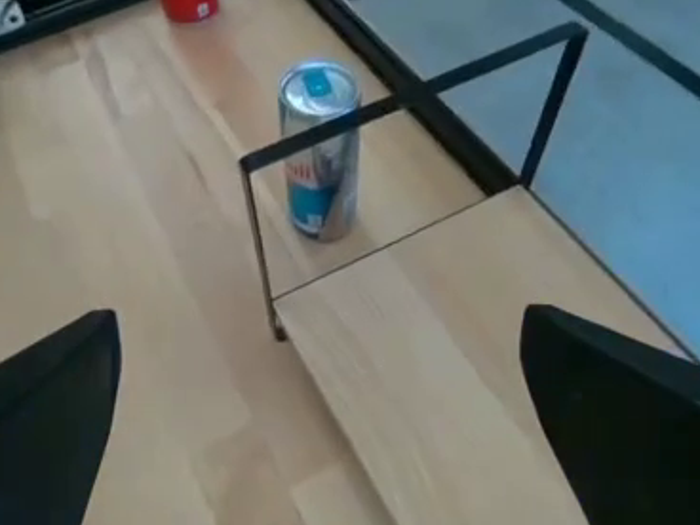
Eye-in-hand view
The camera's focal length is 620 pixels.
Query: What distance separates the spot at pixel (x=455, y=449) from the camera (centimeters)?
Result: approximately 35.1 centimeters
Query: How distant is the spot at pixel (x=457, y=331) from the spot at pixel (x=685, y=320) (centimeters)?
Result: approximately 114.0 centimeters
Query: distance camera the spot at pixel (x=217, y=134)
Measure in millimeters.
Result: approximately 539 millimeters
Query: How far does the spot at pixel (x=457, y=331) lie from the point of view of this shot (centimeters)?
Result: approximately 38.9 centimeters
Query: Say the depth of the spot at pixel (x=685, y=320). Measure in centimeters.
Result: approximately 135.3 centimeters
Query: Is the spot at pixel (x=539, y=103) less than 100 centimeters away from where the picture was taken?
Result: no
